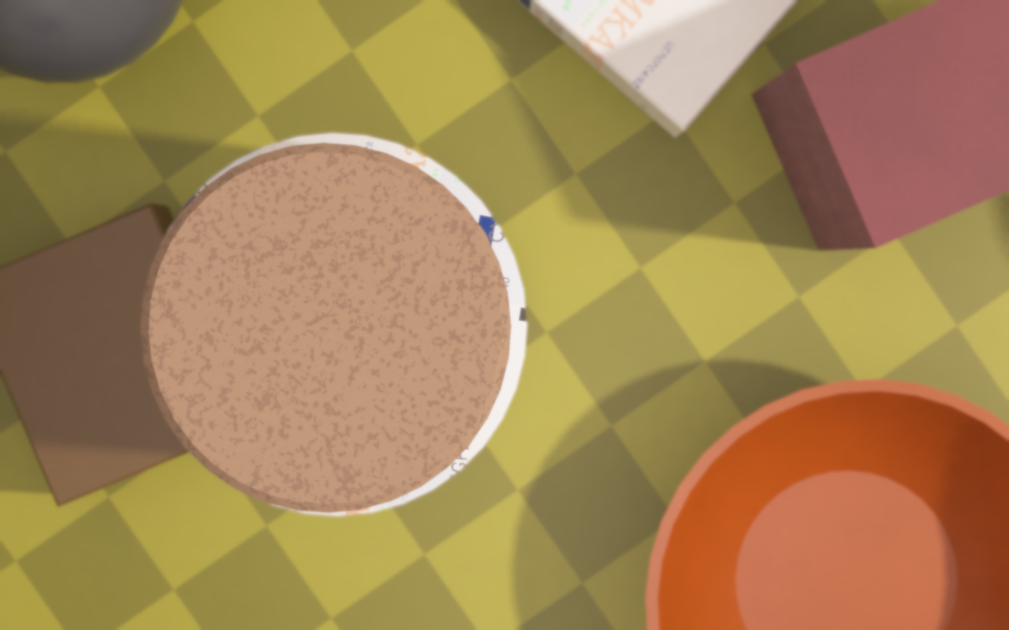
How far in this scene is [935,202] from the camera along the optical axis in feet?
1.301

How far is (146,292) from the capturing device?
34.0 cm

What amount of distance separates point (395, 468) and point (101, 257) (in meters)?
0.141

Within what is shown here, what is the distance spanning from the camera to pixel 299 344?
338mm

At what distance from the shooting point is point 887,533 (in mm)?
467

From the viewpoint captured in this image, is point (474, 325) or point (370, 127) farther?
point (370, 127)

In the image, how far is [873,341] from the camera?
18.48 inches

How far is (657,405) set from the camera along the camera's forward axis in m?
0.470

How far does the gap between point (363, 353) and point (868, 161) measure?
13.1 centimetres

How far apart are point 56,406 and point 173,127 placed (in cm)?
8.1

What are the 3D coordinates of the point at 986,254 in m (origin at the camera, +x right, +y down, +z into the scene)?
(0.130, -0.016, 0.469)

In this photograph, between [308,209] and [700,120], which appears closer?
[308,209]

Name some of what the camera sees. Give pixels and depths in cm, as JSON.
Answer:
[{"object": "jar", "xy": [333, 324], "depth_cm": 33.8}, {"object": "block", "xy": [895, 124], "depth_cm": 39.6}]

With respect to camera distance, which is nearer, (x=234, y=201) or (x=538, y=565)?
(x=234, y=201)

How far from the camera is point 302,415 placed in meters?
0.339

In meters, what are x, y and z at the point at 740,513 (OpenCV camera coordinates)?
(0.063, 0.053, 0.463)

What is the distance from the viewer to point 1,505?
1.543 ft

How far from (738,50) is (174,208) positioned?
0.155 metres
